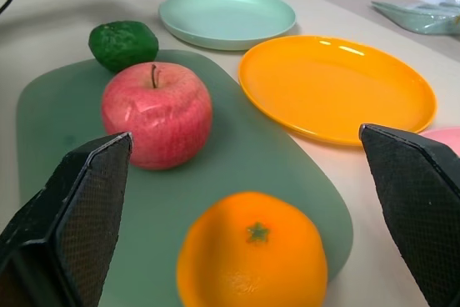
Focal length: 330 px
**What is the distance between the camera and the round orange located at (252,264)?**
14.3 centimetres or so.

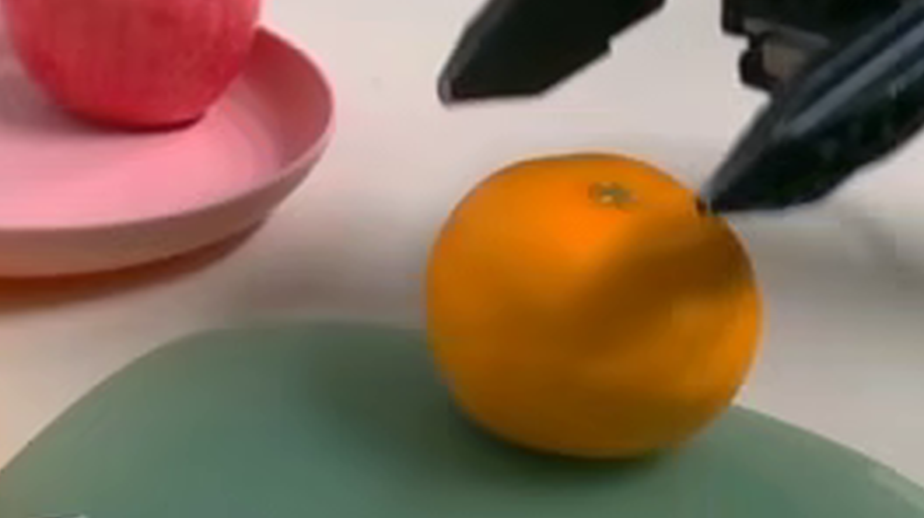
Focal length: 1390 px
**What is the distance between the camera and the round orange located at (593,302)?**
29.1 centimetres or so.

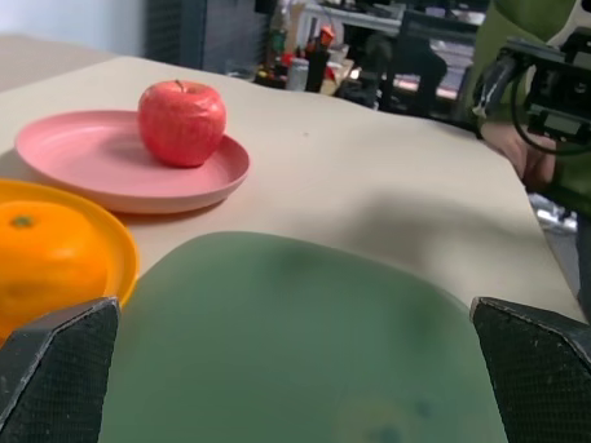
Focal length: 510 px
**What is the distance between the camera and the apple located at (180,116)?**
43.0 centimetres or so.

